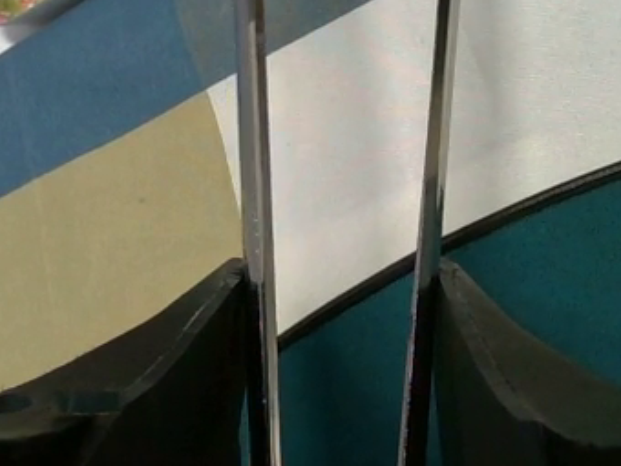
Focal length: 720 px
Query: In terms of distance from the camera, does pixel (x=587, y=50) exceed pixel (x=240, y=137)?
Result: No
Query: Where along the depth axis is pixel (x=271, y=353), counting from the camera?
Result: 0.179 m.
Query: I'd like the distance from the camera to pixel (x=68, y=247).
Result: Around 0.249 m.
